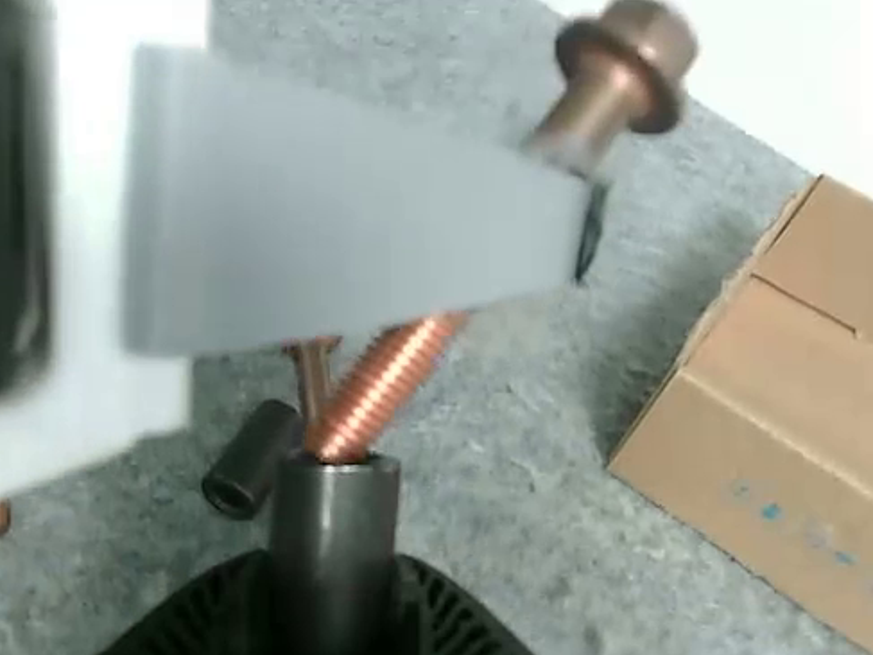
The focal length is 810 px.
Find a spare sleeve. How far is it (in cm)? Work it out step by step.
Location: (246, 472)
Opposite edges: (220, 512), (290, 406)
Span in pixels = √((290 − 220)² + (512 − 406)²) = 127 px
Real span ≈ 3.9 cm
Distance = focal length × real span / span in pixels = 810 × 3.9 / 127 = 24.9 cm
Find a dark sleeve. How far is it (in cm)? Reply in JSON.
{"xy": [336, 515], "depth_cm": 11.6}
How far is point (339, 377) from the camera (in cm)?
27.4
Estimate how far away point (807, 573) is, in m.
0.242
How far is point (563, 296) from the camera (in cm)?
32.3
